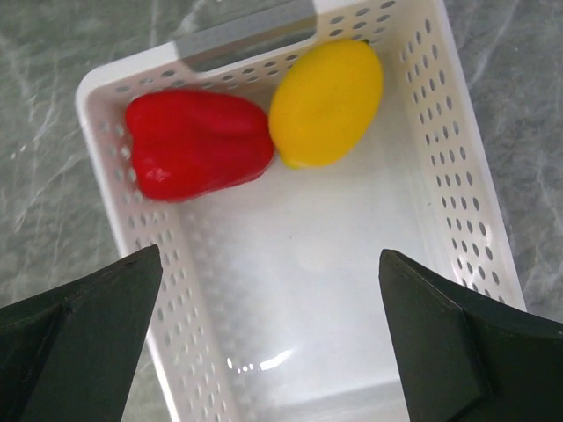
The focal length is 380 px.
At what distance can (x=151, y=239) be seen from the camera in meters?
0.25

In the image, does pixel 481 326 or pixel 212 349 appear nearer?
pixel 481 326

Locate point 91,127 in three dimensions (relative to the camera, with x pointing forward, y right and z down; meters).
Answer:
(0.217, -0.108, -0.047)

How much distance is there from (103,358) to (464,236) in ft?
0.71

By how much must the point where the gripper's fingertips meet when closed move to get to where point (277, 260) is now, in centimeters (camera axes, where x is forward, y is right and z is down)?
(14.5, 0.1, 2.0)

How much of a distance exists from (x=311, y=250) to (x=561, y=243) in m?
0.19

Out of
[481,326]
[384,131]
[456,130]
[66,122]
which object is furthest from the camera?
[66,122]

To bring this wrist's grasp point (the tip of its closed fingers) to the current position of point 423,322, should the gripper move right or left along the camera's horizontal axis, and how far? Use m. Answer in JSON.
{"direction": "right", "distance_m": 0.042}

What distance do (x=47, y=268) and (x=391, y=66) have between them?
1.027ft

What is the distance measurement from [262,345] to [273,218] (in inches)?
3.97

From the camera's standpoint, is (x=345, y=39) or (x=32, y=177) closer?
(x=345, y=39)

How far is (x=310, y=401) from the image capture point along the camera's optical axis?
29.9cm

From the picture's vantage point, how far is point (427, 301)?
98mm

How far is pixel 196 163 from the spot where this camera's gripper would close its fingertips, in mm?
106

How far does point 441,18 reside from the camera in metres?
0.20

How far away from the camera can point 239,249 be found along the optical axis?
296mm

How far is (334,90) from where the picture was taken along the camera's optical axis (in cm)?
22.8

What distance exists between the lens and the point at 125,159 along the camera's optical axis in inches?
9.39

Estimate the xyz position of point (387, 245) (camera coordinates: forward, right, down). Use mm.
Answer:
(287, 80, 26)

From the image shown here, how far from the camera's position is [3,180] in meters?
0.31

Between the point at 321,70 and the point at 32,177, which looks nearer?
the point at 321,70

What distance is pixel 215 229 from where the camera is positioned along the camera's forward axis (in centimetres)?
29.6

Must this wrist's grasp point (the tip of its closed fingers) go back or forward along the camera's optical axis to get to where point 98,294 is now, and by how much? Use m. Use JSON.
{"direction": "back", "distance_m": 0.049}

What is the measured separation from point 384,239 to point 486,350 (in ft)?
0.72

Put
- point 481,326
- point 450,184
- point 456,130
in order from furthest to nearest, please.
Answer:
point 450,184
point 456,130
point 481,326

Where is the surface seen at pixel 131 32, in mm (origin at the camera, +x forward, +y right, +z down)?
(295, -117, -139)

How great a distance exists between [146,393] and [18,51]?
29.4 cm
